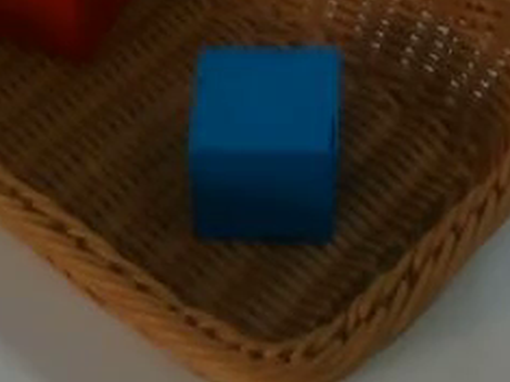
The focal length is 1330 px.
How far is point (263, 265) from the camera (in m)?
0.478
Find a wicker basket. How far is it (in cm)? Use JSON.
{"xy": [480, 77], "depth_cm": 50.0}
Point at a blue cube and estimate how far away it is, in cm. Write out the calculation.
Location: (268, 105)
Edge pixels: (264, 48), (264, 239)
Apparent size = 239 - 48 = 191 px
Actual size: about 6.8 cm
Distance = focal length * actual size / apparent size = 1330 * 6.8 / 191 = 47.4 cm
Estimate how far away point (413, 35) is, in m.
0.514
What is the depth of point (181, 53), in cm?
55.2
